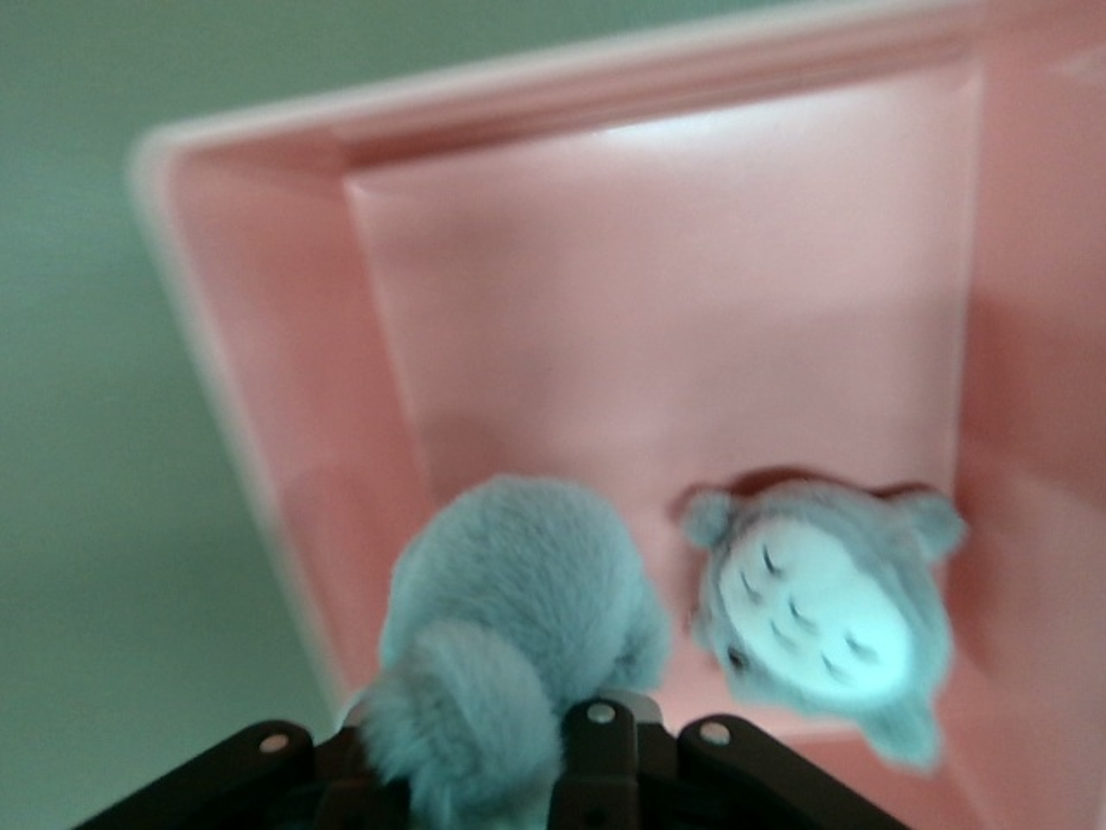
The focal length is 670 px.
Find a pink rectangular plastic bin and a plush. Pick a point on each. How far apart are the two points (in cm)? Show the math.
Pink rectangular plastic bin: at (650, 267), depth ≈ 25.0 cm
Plush: at (823, 621), depth ≈ 22.8 cm
Difference in the image plane ≈ 13.8 cm
Depth difference = 25.0 − 22.8 = 2.2 cm
Straight-line distance = √(difference in the image plane² + depth difference²) = √(13.8² + 2.2²) = 14.0 cm
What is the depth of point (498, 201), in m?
0.24
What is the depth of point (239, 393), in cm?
17.6
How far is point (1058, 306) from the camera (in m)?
0.20
